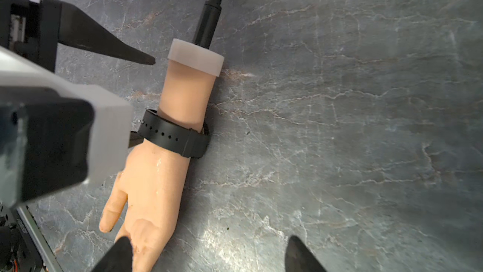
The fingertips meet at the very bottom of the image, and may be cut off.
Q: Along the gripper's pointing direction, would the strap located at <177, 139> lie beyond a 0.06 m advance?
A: Yes.
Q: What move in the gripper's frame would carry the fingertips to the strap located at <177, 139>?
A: Move 1.0 in to the left, 1.1 in down and 4.5 in forward.
